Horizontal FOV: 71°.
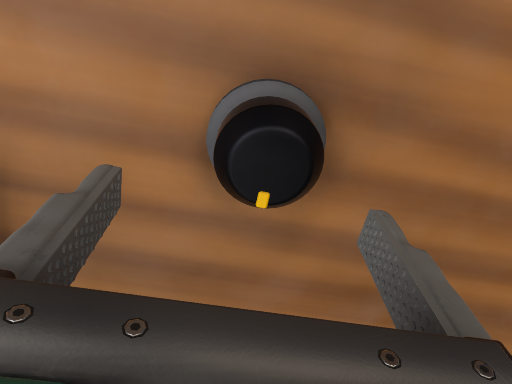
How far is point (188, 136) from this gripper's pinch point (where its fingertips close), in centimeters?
6.8

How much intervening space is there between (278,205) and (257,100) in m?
0.054

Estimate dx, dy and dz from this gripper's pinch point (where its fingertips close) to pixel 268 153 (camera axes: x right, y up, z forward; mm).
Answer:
(10, 25, 4)

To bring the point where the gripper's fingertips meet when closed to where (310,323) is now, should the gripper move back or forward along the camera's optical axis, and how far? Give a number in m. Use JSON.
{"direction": "back", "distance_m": 0.087}

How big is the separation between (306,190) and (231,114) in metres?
0.054

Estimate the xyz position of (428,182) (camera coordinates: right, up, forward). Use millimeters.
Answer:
(108, 6, 226)

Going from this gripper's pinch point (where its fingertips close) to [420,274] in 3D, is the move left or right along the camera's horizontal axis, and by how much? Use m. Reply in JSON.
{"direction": "right", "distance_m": 0.061}

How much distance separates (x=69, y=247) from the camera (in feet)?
0.360

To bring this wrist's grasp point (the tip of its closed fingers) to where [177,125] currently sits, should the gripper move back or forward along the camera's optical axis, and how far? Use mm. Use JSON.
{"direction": "forward", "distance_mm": 41}

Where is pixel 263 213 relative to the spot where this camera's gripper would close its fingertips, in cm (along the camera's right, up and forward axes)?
(0.9, -0.7, 6.9)

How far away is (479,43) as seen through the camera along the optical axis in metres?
0.189

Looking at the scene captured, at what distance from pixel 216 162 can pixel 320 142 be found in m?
0.052

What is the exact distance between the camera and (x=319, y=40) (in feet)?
0.612

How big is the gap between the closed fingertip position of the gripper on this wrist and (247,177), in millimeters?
17

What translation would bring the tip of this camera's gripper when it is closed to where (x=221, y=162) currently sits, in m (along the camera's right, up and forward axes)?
(-0.012, 0.021, 0.010)

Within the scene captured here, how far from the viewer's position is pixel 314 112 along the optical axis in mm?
196

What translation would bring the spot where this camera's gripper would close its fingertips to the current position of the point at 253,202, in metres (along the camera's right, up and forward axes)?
(0.003, 0.002, 0.017)

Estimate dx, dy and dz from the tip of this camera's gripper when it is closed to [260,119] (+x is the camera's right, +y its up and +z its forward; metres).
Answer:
(0.006, 0.040, 0.001)

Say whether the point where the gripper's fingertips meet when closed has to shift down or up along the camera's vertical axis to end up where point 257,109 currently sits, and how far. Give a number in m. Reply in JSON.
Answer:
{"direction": "up", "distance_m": 0.045}

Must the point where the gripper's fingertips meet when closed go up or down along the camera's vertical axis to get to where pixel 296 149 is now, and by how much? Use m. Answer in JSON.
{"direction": "up", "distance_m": 0.027}
